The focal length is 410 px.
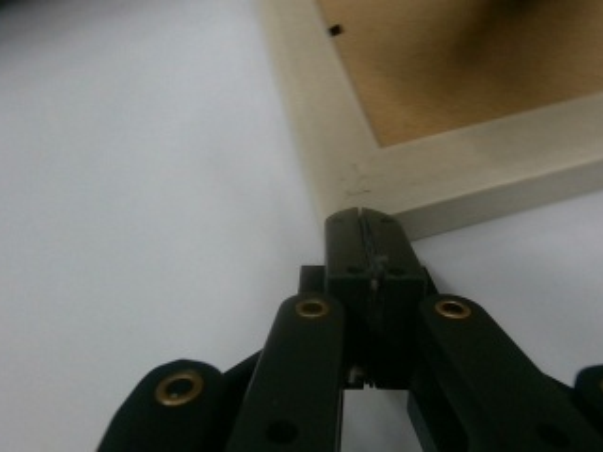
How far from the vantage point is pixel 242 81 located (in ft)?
0.568

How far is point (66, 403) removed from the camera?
11.5cm

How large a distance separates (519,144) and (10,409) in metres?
0.163

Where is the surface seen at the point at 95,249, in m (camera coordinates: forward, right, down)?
(0.139, -0.069, 0.008)

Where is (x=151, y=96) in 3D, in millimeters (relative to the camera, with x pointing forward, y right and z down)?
(175, -63, -55)

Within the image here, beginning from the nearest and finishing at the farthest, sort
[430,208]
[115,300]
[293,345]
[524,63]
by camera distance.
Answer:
[293,345] < [430,208] < [115,300] < [524,63]

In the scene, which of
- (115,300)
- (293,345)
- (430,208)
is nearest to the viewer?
(293,345)

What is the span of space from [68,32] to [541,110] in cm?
21.8

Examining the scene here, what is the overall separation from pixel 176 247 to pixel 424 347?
92 mm

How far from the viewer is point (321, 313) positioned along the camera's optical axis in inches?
2.80

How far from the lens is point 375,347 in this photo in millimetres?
78

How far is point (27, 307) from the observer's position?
0.433 feet

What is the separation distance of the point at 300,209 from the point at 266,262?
0.020 metres

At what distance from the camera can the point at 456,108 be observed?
14.6 cm

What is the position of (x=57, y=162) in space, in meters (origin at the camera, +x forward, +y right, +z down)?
(0.162, -0.094, -0.024)

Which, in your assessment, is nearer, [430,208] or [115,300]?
[430,208]

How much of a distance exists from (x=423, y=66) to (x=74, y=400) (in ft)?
0.546

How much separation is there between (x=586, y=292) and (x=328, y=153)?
0.256ft

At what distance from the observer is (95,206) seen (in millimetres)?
148

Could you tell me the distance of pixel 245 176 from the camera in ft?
0.481

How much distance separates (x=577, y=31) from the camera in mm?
163

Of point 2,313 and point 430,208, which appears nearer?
point 430,208

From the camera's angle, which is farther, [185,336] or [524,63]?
[524,63]
